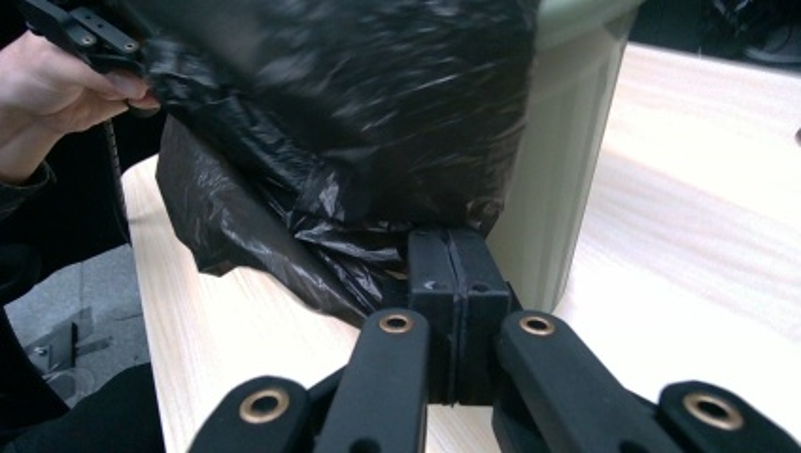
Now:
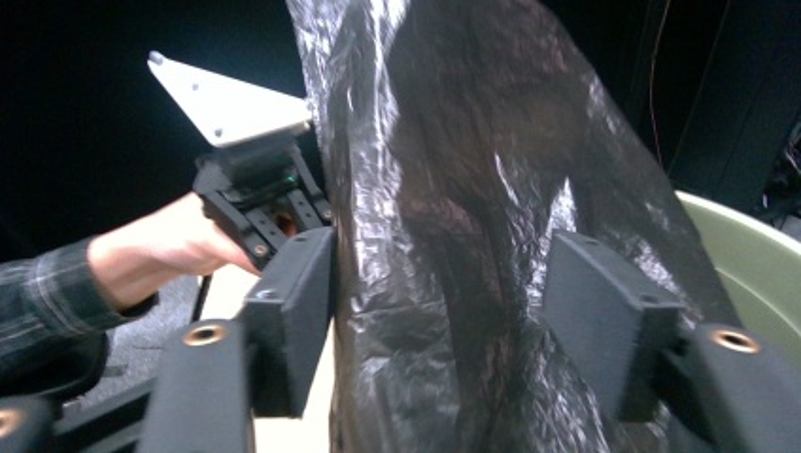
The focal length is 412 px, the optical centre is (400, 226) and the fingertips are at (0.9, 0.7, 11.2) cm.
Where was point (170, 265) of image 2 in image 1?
[29, 110]
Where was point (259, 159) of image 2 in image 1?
out of view
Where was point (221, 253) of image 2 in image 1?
[68, 74]
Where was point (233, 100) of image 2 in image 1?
out of view
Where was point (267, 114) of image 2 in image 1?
out of view
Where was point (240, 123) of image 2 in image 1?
out of view
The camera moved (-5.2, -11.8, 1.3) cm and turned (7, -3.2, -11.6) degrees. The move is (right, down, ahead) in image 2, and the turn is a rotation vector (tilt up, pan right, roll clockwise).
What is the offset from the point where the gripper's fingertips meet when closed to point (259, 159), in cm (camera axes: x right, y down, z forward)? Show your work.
Same point in image 1: out of view, so can't triangulate
Estimated depth: about 25.9 cm
Right of the camera = (x - centre x) * depth / focal length = (259 - 400) * 25.9 / 412 = -8.9 cm
Down from the camera = (y - centre y) * depth / focal length = (159 - 226) * 25.9 / 412 = -4.2 cm
From the fingertips = (right, down, depth) - fingertips = (-8.9, -4.2, 25.9) - (0.9, 0.7, 11.2) = (-9.8, -4.9, 14.7) cm
Would closing now pinch that exact spot? no
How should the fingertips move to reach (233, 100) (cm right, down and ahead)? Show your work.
Same point in image 1: out of view, so can't triangulate
Estimated depth: about 23.3 cm
Right of the camera = (x - centre x) * depth / focal length = (233 - 400) * 23.3 / 412 = -9.4 cm
Down from the camera = (y - centre y) * depth / focal length = (100 - 226) * 23.3 / 412 = -7.1 cm
From the fingertips = (right, down, depth) - fingertips = (-9.4, -7.1, 23.3) - (0.9, 0.7, 11.2) = (-10.3, -7.8, 12.1) cm
Would closing now pinch that exact spot? no
